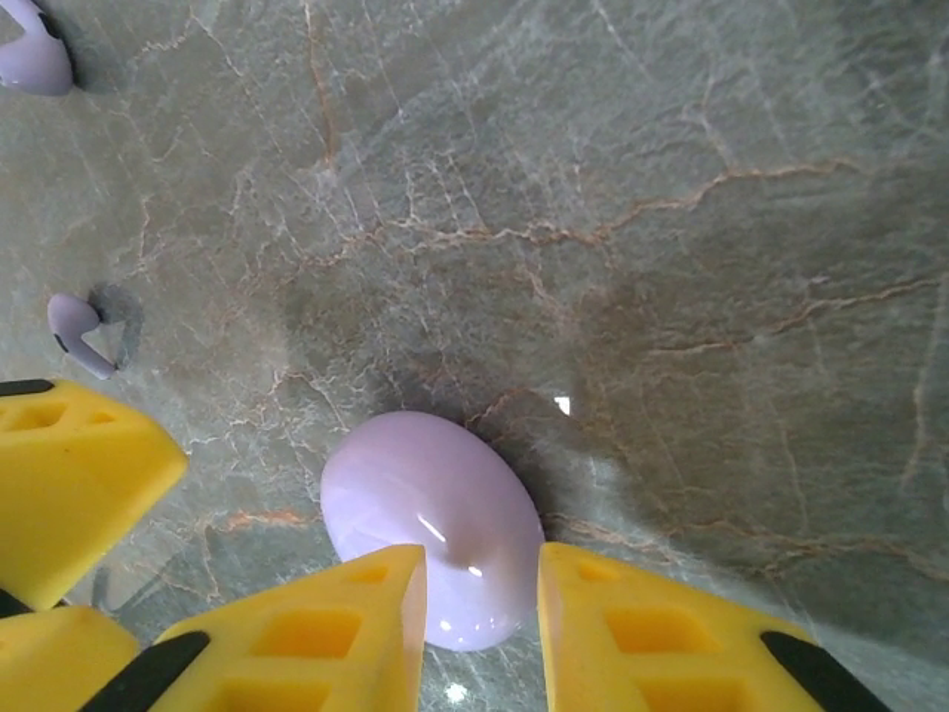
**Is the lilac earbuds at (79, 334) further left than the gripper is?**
Yes

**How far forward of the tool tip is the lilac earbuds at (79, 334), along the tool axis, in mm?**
Approximately 109 millimetres

